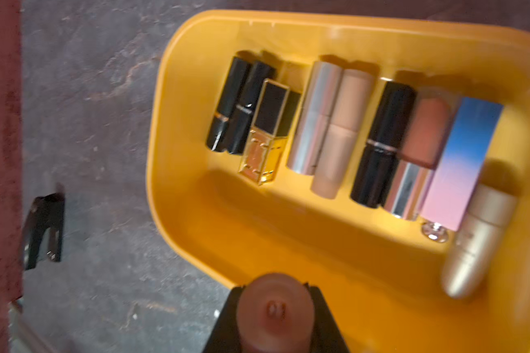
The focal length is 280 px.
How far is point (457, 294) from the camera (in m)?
0.159
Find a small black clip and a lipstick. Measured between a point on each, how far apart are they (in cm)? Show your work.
Small black clip: at (46, 211), depth ≈ 40.8 cm
Lipstick: at (378, 159), depth ≈ 17.6 cm
Gap across the image ≈ 41.3 cm
Depth gap = 40.8 - 17.6 = 23.2 cm
Distance = sqrt(gap across the image^2 + depth gap^2) = sqrt(41.3^2 + 23.2^2) = 47.4 cm
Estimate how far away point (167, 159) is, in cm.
23.5
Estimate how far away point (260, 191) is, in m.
0.243
